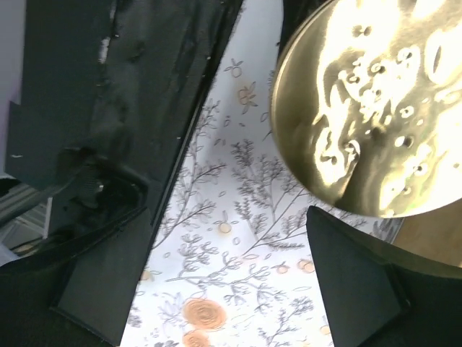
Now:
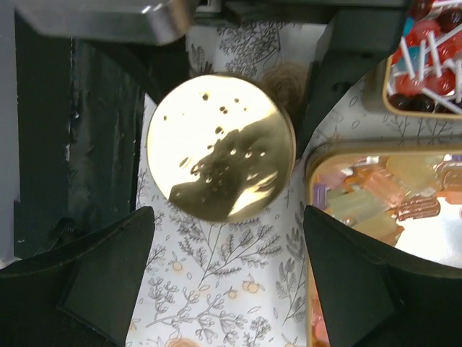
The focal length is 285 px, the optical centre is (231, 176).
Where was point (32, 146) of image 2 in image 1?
[47, 27]
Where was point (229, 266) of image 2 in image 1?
[291, 241]
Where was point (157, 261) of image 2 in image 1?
[199, 217]
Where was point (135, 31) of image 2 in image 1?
moved
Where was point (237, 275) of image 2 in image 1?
[297, 251]
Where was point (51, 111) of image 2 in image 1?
out of view
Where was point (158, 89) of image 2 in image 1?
moved
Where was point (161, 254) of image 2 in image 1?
[207, 210]
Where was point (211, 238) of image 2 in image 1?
[279, 207]
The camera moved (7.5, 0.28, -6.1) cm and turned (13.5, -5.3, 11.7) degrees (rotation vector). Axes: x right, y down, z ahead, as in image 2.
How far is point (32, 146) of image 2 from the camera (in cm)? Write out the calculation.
Same point in image 1: (47, 27)
Lens distortion: small
Without the rotation = (47, 27) rotated by (-13.5, 5.3, -11.7) degrees = (77, 141)
Parallax in x = 77 − 32 = 45 px
Pixels from centre = 77 − 231 = -154 px
Depth = (focal length × move right − pixels from centre × move ahead) ÷ parallax = (285 × 7.5 − (-154) × (-6.1)) ÷ 45 = (2137.5 − 939.4) ÷ 45 = 1198.1 ÷ 45 = 26.6 cm
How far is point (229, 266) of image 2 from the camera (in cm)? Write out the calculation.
Same point in image 1: (291, 241)
Lens distortion: small
Without the rotation = (291, 241) rotated by (-13.5, 5.3, -11.7) degrees = (346, 301)
Parallax in x = 346 − 229 = 117 px
Pixels from centre = 346 − 231 = 115 px
Depth = (focal length × move right − pixels from centre × move ahead) ÷ parallax = (285 × 7.5 − 115 × (-6.1)) ÷ 117 = (2137.5 − (-701.5)) ÷ 117 = 2839 ÷ 117 = 24.3 cm
